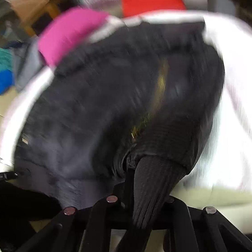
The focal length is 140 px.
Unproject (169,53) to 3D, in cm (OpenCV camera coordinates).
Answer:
(7.5, -13.2, 21.3)

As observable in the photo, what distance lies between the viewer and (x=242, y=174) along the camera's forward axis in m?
0.126

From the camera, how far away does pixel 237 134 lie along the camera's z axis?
14.8 cm

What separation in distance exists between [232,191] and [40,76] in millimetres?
879

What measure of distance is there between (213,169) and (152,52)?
8.59 inches

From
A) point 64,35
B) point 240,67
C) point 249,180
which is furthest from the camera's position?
point 64,35

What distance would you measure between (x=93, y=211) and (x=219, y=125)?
188mm

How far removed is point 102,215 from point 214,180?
0.502ft

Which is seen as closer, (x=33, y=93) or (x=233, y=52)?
(x=233, y=52)

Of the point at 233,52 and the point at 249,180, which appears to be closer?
the point at 249,180

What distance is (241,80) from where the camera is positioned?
0.186 metres

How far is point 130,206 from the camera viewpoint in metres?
0.069

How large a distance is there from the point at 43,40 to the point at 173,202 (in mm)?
906

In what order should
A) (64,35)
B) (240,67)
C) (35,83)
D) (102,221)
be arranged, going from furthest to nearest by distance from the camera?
1. (35,83)
2. (64,35)
3. (240,67)
4. (102,221)

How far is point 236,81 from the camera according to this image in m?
0.189

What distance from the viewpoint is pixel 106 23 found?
59.2 cm

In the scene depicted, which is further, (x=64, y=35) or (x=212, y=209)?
(x=64, y=35)

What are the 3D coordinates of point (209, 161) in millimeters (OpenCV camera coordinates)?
(110, 46, 154)

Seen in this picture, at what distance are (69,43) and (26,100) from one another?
1.117 feet

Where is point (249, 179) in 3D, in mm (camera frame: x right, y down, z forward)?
(165, 70, 118)

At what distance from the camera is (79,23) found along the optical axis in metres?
0.509

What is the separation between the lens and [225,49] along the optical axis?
238 millimetres

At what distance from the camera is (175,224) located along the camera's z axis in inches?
2.06
